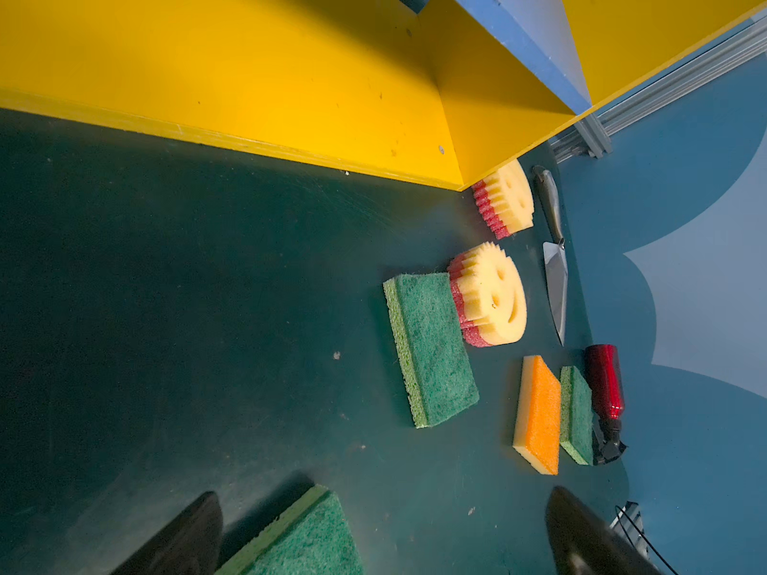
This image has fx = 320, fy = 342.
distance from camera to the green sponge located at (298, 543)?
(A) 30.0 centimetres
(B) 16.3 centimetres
B
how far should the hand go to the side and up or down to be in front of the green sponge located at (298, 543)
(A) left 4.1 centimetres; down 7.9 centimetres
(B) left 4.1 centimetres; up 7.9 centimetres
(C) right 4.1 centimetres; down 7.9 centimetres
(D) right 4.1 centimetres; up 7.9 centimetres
A
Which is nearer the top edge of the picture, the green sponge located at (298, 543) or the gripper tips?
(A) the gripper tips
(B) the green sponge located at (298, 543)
A
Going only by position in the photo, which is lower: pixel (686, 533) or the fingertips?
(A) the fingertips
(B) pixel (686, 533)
B
